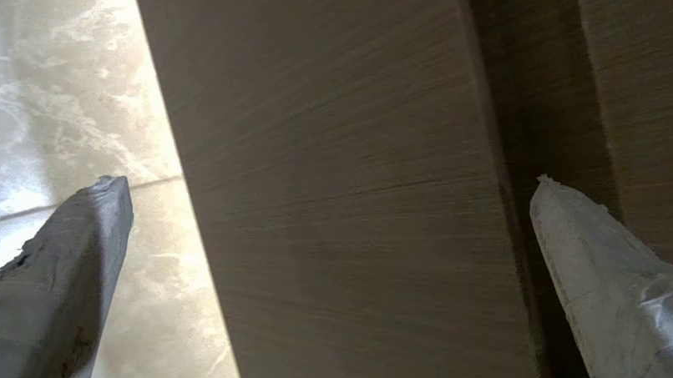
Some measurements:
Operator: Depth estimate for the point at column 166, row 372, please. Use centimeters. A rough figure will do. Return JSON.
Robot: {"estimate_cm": 55}
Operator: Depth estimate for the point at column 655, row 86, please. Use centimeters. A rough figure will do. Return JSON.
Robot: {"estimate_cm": 13}
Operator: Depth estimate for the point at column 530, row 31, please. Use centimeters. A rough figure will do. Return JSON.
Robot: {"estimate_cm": 15}
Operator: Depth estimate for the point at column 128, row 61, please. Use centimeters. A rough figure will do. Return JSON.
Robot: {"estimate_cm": 55}
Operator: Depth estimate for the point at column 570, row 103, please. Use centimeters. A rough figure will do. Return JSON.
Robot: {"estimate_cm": 14}
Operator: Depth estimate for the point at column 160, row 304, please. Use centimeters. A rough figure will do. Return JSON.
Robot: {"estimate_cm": 55}
